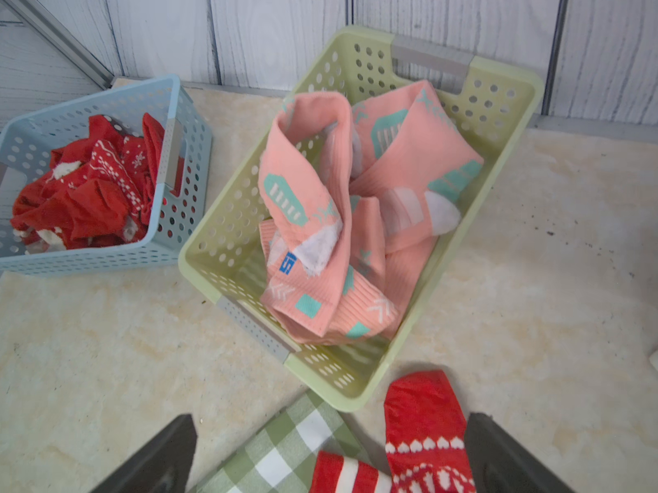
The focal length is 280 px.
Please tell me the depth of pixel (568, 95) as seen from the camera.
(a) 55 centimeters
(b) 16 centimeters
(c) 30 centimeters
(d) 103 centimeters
c
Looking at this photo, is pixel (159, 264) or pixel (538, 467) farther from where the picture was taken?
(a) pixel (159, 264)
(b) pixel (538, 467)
a
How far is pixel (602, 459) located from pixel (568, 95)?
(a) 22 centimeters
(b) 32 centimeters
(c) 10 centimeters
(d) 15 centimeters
b
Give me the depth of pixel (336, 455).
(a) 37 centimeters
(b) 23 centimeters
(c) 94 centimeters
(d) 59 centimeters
b
